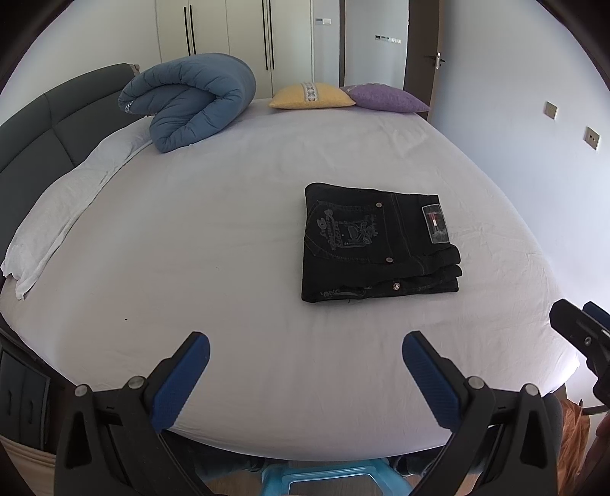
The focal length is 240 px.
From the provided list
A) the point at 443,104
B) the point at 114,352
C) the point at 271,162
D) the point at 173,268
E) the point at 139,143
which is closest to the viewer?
the point at 114,352

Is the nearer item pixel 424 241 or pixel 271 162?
pixel 424 241

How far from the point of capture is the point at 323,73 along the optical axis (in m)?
2.04

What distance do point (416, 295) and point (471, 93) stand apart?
2021 mm

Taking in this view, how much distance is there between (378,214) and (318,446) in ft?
1.19

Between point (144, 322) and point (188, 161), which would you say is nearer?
point (144, 322)

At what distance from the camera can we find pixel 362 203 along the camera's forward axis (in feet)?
1.35

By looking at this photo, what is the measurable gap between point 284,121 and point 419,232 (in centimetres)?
79.2

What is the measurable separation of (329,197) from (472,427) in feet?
1.35

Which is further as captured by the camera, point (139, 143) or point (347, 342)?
point (139, 143)

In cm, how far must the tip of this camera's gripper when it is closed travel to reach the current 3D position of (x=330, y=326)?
17.9

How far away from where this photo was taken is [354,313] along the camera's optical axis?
0.31 m

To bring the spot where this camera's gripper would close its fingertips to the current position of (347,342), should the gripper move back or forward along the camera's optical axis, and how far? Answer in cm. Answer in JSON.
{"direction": "forward", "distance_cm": 15.3}

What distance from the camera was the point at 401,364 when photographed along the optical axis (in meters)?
0.26

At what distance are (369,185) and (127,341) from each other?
57.5 cm

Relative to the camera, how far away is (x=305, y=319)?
0.31 m

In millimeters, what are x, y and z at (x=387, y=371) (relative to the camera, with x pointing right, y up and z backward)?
(99, -133, -253)

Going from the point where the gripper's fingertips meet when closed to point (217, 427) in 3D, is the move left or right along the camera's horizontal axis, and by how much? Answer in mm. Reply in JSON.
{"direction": "left", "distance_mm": 105}

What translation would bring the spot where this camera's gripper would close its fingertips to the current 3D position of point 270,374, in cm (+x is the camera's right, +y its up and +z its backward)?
(-4.3, -10.1, -13.2)

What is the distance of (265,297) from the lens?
0.34 m

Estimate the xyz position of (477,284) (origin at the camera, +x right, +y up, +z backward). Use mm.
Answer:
(288, -37, -318)

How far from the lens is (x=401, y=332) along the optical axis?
11.18 inches

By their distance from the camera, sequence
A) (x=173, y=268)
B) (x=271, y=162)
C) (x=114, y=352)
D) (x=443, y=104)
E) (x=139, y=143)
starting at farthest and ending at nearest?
(x=443, y=104) > (x=139, y=143) > (x=271, y=162) > (x=173, y=268) > (x=114, y=352)

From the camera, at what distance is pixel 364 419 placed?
0.718ft

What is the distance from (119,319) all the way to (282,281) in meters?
0.31

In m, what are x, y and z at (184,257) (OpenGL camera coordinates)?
(-0.226, 0.009, -0.400)

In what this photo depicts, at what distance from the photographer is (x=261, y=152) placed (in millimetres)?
663
